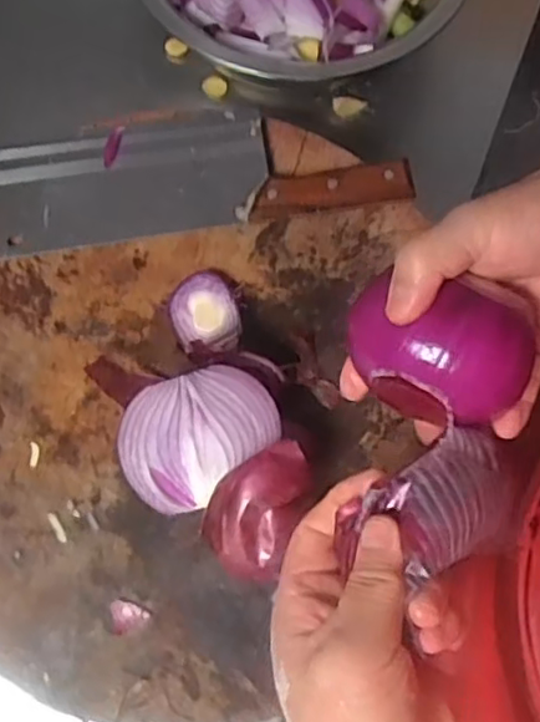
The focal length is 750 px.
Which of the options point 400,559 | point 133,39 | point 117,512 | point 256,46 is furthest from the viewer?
point 133,39

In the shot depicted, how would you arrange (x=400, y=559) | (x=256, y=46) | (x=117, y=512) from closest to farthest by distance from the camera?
1. (x=400, y=559)
2. (x=117, y=512)
3. (x=256, y=46)

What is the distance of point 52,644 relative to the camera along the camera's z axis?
483 millimetres

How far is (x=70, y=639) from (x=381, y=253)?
1.100ft

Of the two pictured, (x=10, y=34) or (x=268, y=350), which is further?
(x=10, y=34)

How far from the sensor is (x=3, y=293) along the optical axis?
0.53 m

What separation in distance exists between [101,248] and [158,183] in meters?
0.07

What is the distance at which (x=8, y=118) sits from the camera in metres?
0.70

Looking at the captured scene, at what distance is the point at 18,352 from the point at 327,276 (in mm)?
227

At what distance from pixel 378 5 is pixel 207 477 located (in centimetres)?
40.0

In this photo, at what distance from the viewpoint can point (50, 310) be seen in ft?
1.74

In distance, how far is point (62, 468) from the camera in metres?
0.51

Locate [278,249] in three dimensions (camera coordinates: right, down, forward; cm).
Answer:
(0.6, -8.2, 54.5)

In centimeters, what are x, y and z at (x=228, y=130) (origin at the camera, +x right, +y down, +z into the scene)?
(-3.2, -17.6, 56.0)

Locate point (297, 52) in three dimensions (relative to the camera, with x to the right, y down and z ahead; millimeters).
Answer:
(22, -244, 581)

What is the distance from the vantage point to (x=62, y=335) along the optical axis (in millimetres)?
527

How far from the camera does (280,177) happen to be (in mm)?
545

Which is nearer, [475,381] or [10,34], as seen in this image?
[475,381]

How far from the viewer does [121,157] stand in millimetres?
556

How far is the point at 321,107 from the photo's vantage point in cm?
66.4

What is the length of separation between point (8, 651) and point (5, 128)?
47.5 centimetres

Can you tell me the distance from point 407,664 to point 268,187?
13.24 inches

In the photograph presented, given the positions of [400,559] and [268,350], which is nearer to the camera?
[400,559]
